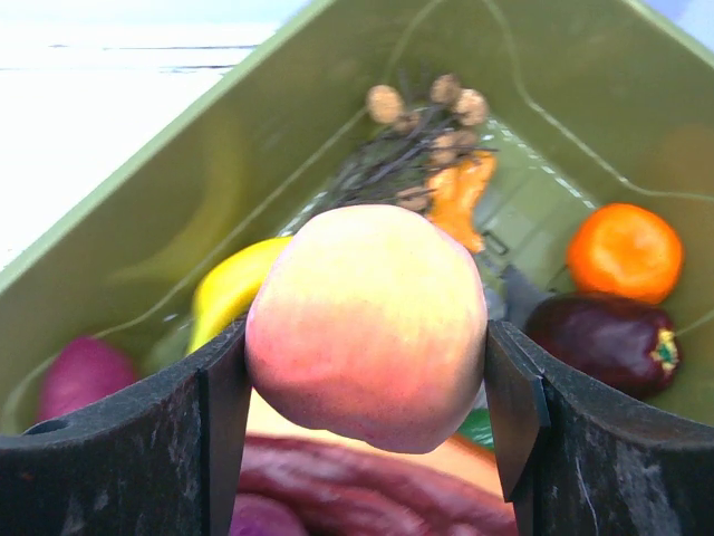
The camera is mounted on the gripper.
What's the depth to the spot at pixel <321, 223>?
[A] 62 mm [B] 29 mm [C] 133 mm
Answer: [C]
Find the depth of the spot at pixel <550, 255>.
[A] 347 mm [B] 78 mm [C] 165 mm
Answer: [A]
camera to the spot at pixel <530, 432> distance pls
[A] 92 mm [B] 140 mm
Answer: [A]
